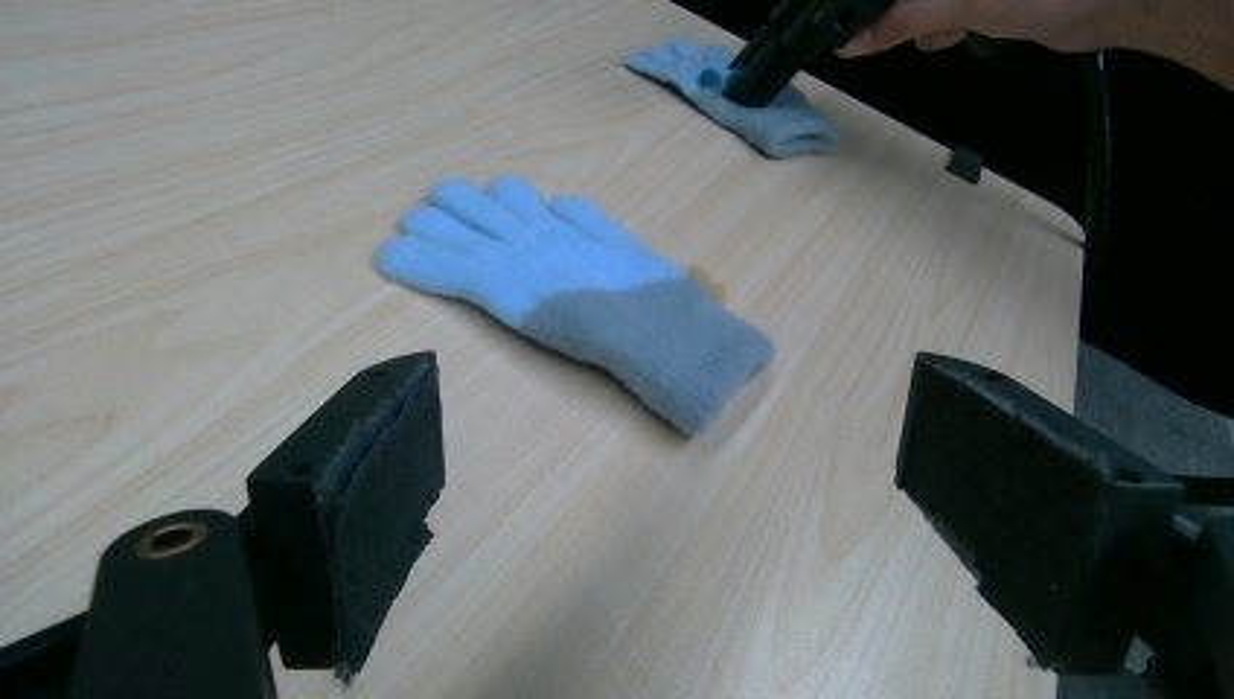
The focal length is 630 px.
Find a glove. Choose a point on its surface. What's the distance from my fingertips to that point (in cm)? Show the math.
Where the fingertips would meet: at (670, 391), depth ≈ 11.4 cm
Glove: at (516, 254), depth ≈ 21.9 cm
Forward = object depth − fingertip depth = 21.9 − 11.4 = 10.5 cm
Right of the fingertips ≈ -4.4 cm
Down from the fingertips ≈ -4.0 cm
Total distance = √(forward² + right² + down²) = √(10.5² + (-4.4)² + (-4.0)²) = 12.1 cm
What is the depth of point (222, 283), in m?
0.190
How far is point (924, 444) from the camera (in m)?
0.092
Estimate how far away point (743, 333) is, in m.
0.216
